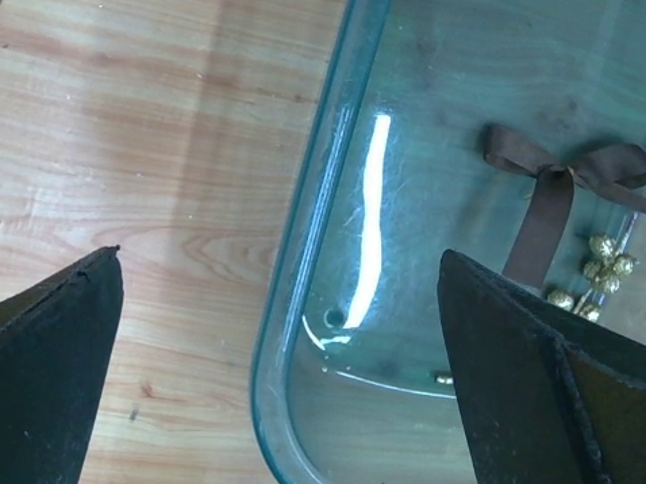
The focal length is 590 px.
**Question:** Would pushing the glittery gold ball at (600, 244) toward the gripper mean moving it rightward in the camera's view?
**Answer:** No.

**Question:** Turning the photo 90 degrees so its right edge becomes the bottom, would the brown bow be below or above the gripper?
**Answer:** Below.

